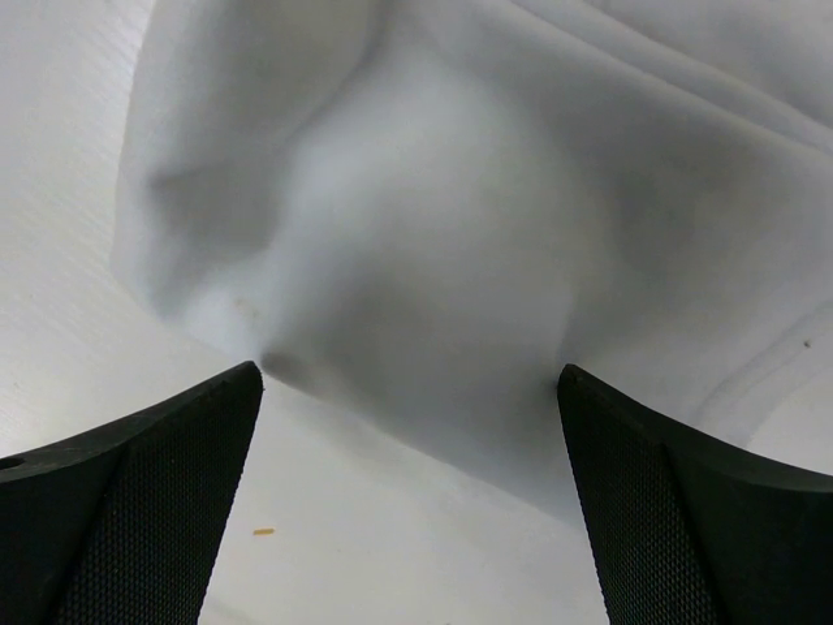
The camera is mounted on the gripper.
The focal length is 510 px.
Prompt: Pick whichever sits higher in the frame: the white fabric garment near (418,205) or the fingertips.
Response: the white fabric garment near (418,205)

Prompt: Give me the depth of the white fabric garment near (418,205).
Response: around 5.4 inches

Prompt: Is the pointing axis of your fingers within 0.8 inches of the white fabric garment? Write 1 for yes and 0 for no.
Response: 0

